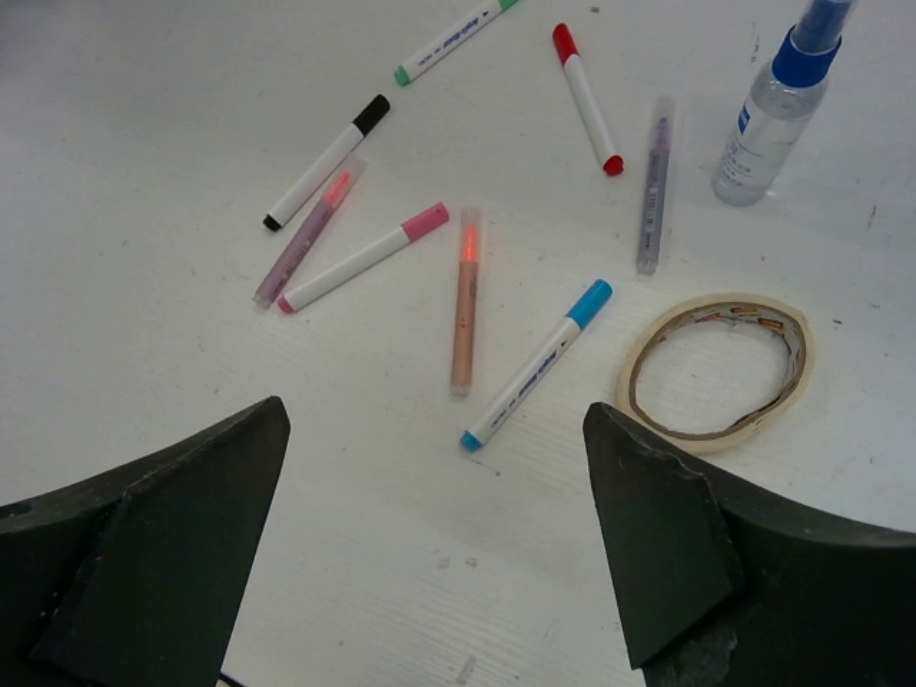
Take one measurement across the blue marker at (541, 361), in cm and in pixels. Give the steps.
Physical span ≈ 12.3 cm
Edges: (466, 448), (608, 284)
Apparent span = √((608 − 466)² + (448 − 284)²) = 217 px
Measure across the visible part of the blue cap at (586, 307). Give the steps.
Physical span ≈ 2.9 cm
Edges: (575, 321), (608, 284)
Apparent span = √((608 − 575)² + (321 − 284)²) = 50 px
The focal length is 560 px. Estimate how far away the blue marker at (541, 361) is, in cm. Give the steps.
Depth = focal length × physical span ÷ apparent span = 560 × 12.3 ÷ 217 = 31.7 cm
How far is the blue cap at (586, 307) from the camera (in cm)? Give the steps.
Depth = focal length × physical span ÷ apparent span = 560 × 2.9 ÷ 50 = 32.5 cm
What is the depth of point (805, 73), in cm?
24.0
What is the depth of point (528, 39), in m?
0.394
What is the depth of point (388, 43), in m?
0.415
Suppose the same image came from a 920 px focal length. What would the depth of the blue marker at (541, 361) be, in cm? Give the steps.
Depth = focal length × physical span ÷ apparent span = 920 × 12.3 ÷ 217 = 52.1 cm
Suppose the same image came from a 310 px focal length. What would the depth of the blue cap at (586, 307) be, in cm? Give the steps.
Depth = focal length × physical span ÷ apparent span = 310 × 2.9 ÷ 50 = 18.0 cm
